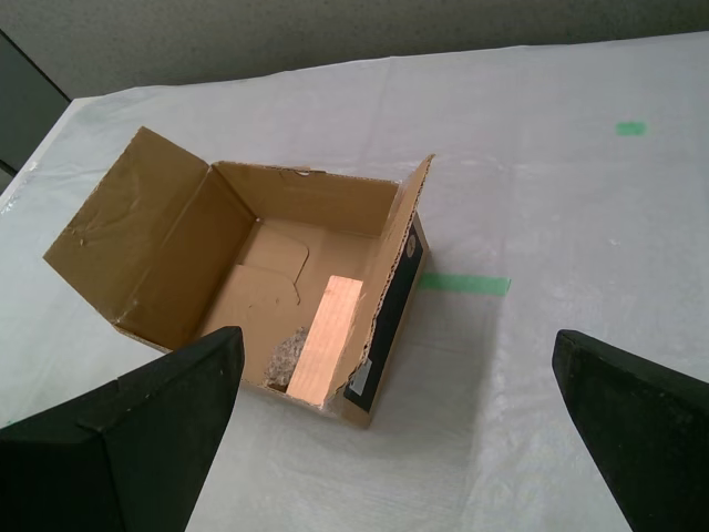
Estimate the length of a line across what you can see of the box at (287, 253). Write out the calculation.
Real size ≈ 30.6 cm
Edge pixels: (97, 186), (410, 297)
Size in the image = √((410 − 97)² + (297 − 186)²) = 332 px
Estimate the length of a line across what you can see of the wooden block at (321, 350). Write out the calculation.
Real size ≈ 11.9 cm
Edge pixels: (303, 401), (348, 279)
Size in the image = √((348 − 303)² + (401 − 279)²) = 130 px
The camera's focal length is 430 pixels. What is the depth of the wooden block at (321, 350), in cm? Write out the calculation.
Distance from the camera = focal length × real size / size in the image = 430 × 11.9 / 130 = 39.4 cm
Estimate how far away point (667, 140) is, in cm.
45.3
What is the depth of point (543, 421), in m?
0.352
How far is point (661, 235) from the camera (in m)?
0.406
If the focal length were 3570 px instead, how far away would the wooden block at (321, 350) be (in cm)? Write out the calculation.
Distance from the camera = focal length × real size / size in the image = 3570 × 11.9 / 130 = 326.8 cm
